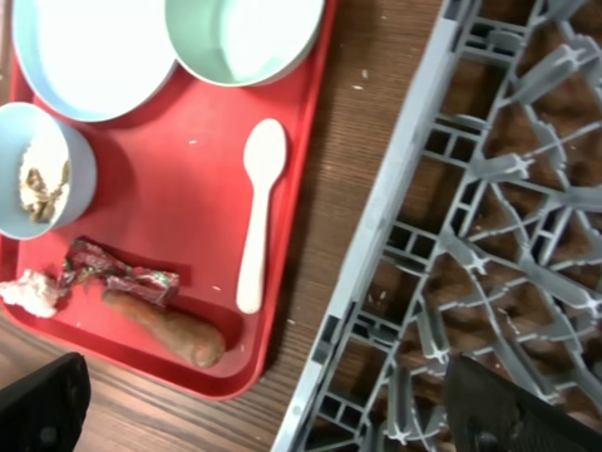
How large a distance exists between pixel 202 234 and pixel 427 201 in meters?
0.183

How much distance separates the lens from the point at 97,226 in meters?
0.372

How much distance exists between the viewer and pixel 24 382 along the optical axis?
2.79 inches

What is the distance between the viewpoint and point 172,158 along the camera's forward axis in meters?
0.348

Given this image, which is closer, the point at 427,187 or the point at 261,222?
the point at 427,187

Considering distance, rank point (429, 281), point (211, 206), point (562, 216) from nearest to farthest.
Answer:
1. point (562, 216)
2. point (429, 281)
3. point (211, 206)

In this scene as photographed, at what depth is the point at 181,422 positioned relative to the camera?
1.219 ft

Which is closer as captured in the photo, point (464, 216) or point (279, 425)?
point (464, 216)

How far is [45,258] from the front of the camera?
39.0cm

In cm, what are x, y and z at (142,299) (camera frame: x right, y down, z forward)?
(-14.1, 6.5, 35.1)

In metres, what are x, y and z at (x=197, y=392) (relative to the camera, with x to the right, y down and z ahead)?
(-0.090, 0.144, 0.346)

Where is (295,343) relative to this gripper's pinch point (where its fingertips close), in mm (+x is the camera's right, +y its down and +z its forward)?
(3, 62, 244)

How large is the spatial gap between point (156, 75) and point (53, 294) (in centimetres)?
23.1

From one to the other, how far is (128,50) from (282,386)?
0.322 metres

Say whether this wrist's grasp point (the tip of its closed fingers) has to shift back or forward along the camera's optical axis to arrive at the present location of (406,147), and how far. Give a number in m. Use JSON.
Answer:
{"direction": "forward", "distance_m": 0.117}

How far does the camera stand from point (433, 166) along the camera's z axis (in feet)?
0.983

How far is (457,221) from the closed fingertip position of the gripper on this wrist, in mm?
232

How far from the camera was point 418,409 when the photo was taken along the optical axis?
0.318 metres

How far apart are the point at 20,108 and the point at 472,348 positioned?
0.419 meters

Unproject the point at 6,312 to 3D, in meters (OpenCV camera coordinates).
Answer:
(-0.302, 0.088, 0.390)

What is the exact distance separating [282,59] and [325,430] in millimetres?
297

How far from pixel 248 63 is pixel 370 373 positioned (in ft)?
0.868

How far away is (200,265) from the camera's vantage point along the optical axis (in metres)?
0.350

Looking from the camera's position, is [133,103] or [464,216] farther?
[133,103]

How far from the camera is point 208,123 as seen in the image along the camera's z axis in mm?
338

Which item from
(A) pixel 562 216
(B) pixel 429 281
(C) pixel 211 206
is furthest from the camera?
(C) pixel 211 206

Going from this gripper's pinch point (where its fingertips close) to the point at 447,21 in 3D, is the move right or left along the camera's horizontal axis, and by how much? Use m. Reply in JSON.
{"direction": "right", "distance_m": 0.079}
